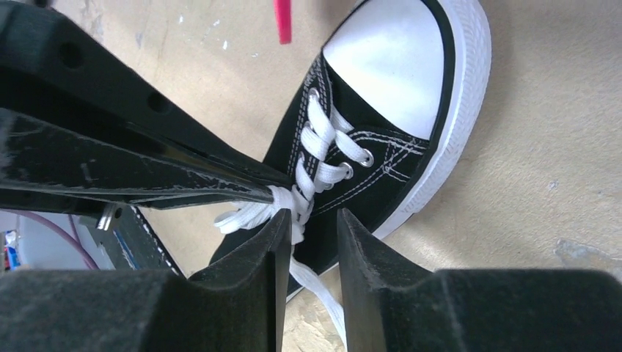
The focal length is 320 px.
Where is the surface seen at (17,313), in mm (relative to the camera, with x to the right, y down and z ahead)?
(-30, 13, 32)

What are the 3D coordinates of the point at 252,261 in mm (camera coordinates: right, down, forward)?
(-17, 21, 84)

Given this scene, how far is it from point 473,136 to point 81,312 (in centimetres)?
16.3

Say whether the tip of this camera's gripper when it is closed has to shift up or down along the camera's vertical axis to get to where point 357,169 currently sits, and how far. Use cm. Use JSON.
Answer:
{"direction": "up", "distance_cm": 2.1}

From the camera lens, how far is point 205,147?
5.58 inches

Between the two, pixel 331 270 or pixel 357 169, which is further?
pixel 331 270

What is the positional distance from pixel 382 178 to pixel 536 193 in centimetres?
6.8

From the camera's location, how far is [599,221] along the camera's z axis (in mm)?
130

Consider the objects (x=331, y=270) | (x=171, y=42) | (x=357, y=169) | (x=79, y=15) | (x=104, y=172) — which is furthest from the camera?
(x=79, y=15)

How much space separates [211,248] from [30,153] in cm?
21.8

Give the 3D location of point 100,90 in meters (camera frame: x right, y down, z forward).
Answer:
(-0.074, -0.031, 0.108)

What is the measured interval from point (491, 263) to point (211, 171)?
0.465ft

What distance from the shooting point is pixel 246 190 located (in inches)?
6.19

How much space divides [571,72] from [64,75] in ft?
0.612

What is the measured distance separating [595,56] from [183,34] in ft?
0.968

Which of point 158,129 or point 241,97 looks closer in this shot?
point 158,129

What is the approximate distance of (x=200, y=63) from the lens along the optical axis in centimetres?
27.7

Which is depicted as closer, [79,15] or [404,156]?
[404,156]

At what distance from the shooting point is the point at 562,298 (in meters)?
0.032

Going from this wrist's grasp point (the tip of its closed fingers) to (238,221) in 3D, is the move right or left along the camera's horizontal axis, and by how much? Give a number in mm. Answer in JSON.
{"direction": "left", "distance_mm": 46}

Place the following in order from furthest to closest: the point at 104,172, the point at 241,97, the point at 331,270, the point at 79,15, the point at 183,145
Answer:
1. the point at 79,15
2. the point at 241,97
3. the point at 331,270
4. the point at 183,145
5. the point at 104,172

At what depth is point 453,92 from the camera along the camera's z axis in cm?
12.9

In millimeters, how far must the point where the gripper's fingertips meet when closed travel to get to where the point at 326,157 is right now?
36

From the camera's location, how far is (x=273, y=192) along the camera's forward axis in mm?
165

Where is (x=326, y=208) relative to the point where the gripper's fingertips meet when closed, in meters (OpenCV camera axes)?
(0.007, 0.001, 0.033)

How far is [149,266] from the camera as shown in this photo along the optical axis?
0.373m

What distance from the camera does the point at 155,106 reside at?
128mm
